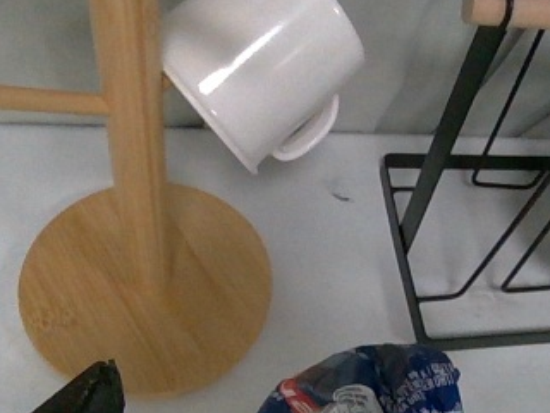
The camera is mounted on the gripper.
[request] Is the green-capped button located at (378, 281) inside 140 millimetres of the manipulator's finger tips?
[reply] Not found
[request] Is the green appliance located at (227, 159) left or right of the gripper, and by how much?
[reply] No green appliance visible
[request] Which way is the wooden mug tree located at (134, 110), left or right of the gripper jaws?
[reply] Left
